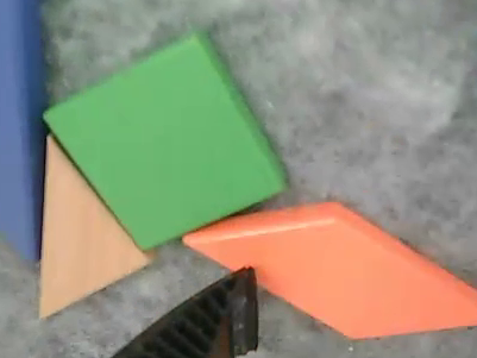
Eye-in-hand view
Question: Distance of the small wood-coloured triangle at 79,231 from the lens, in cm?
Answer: 11.9 centimeters

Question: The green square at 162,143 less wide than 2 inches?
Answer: Yes

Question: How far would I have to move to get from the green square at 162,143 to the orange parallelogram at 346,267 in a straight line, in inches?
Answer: 1.9 inches

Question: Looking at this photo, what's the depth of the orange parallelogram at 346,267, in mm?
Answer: 124 millimeters

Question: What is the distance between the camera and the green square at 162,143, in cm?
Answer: 11.0 centimeters

